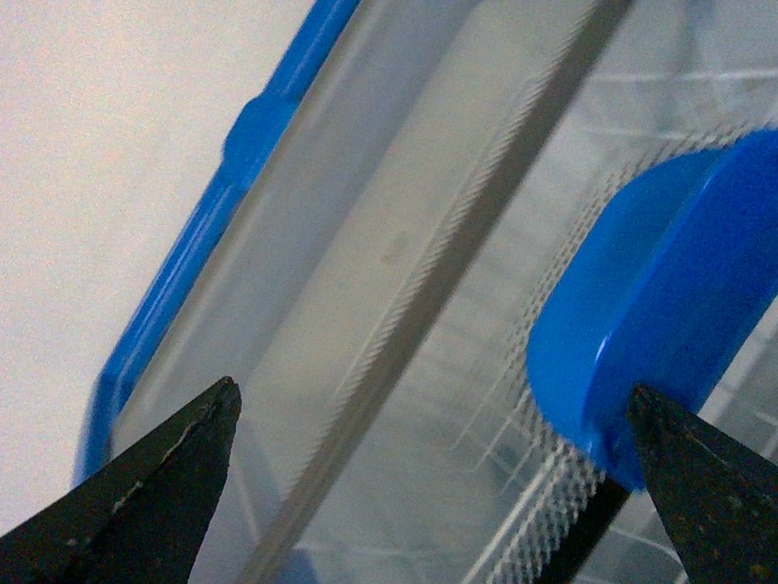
The side-to-side move that centers the gripper on the handle @ column 667, row 293 is 4.6 cm to the right.
The handle @ column 667, row 293 lies at roughly 9.4 cm from the camera.
